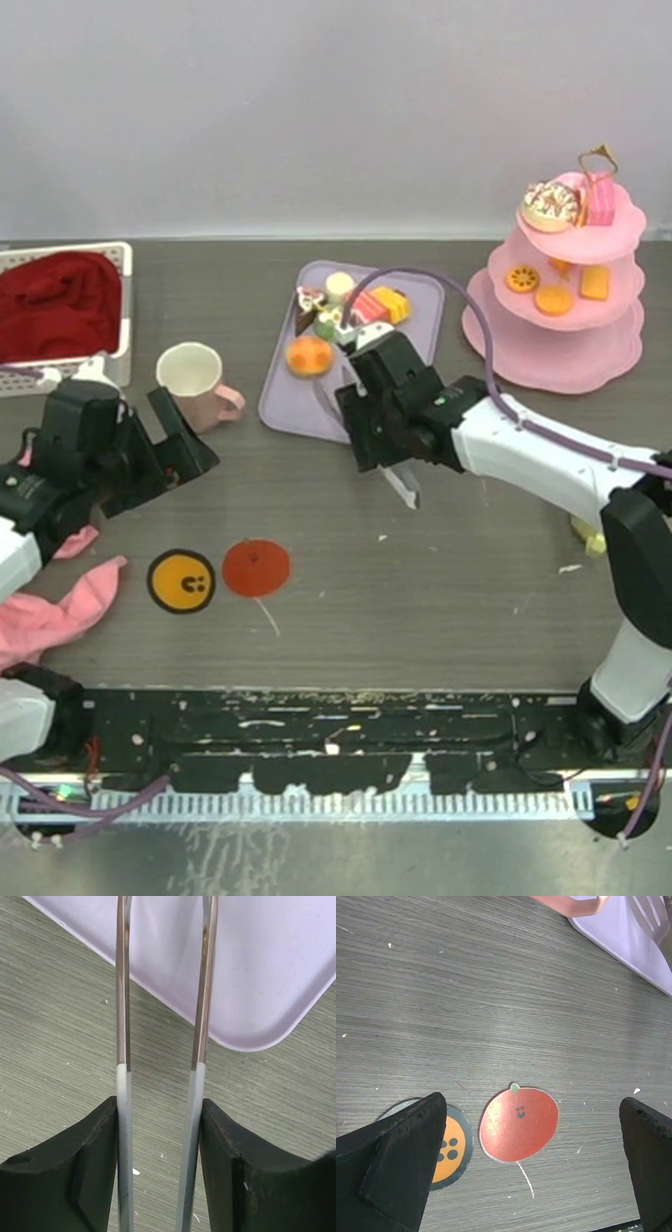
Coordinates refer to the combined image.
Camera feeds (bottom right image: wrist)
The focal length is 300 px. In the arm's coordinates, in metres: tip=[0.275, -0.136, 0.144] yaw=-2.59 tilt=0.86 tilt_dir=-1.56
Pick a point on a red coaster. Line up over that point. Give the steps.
Red coaster: pixel (519, 1123)
Spot straight below the gripper: (455, 1065)
Gap right in the picture: about 0.063 m
Gap up in the picture: about -0.064 m
Picture right, in the arm's axes = (cos(yaw), sin(yaw)) = (cos(-2.59), sin(-2.59)) = (-0.852, -0.524)
Picture up, in the arm's axes = (-sin(yaw), cos(yaw)) = (0.524, -0.852)
Move = gap right * picture right + gap up * picture up = 0.063 * (-0.852, -0.524) + (-0.064) * (0.524, -0.852) = (-0.087, 0.022) m
Goal = tip + move = (0.275, -0.136) + (-0.087, 0.022) = (0.188, -0.114) m
Length of the move = sqrt((-0.087)^2 + 0.022^2) = 0.090 m
Lined up before moving (within 0.02 m)? 0.090 >= 0.02, so no
